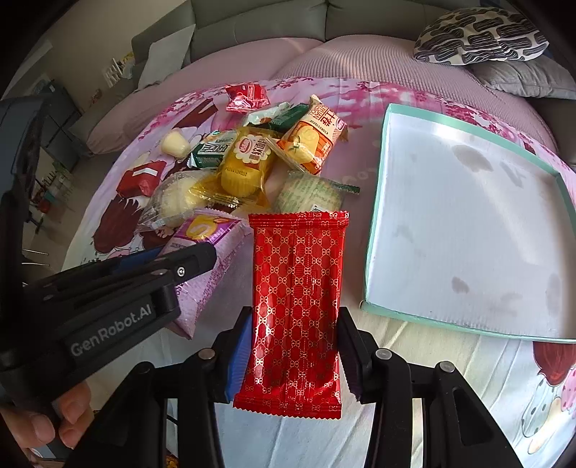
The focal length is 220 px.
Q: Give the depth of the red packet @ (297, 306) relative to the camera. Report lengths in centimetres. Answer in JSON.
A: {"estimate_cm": 11.1}
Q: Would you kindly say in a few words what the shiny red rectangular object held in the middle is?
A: A wrapped packet
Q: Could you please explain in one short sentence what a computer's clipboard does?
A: It temporarily holds copied or cut content so that it can be pasted elsewhere.
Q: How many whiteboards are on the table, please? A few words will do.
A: Just one whiteboard
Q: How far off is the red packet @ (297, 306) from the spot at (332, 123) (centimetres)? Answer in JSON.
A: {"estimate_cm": 18.0}
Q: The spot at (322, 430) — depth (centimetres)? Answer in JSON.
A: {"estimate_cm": 11.9}
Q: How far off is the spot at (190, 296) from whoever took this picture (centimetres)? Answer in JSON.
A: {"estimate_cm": 12.3}
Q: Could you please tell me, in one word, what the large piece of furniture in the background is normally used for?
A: Sitting
